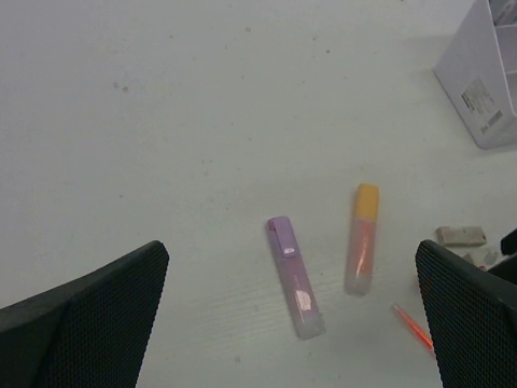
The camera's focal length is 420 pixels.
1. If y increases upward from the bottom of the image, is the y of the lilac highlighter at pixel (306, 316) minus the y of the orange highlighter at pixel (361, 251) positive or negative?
Negative.
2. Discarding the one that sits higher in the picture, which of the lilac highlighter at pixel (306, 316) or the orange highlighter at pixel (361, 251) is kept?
The lilac highlighter.
